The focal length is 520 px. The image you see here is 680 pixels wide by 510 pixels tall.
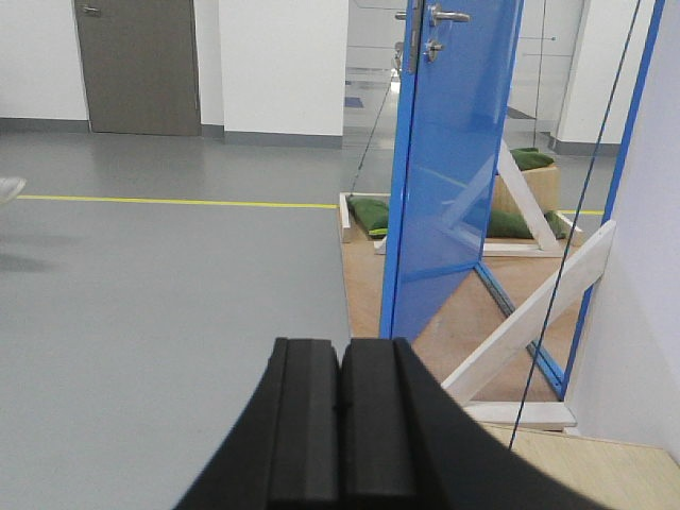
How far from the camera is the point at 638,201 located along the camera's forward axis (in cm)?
110.1

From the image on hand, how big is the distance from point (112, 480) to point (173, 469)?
13.2 cm

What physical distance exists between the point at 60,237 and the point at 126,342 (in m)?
1.01

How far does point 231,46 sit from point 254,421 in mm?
4229

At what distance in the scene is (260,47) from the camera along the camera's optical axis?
397.4 cm

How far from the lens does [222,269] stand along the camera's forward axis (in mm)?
2188

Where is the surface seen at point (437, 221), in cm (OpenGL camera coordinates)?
(31.3, 5.1, -165.7)

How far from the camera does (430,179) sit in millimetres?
1513

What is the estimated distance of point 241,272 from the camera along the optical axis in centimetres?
216.6

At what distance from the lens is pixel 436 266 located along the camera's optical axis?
175.3cm

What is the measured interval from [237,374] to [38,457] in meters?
0.53

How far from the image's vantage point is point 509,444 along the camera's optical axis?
2.927 feet

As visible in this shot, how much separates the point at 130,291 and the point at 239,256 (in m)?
0.49

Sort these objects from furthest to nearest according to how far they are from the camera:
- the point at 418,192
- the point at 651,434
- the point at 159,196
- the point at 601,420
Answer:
the point at 159,196, the point at 418,192, the point at 601,420, the point at 651,434

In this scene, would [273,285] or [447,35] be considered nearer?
[447,35]

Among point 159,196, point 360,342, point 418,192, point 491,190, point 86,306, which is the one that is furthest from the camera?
point 159,196

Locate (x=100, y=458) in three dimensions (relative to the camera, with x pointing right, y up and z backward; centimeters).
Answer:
(-56.1, -52.2, -124.7)

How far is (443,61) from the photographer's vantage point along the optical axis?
4.559ft

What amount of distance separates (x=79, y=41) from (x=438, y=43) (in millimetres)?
3794

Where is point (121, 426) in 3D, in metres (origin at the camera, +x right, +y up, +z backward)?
(-0.551, -0.482, -1.345)

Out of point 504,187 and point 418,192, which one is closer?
point 418,192

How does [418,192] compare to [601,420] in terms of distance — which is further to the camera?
[418,192]

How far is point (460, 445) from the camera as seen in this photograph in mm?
78
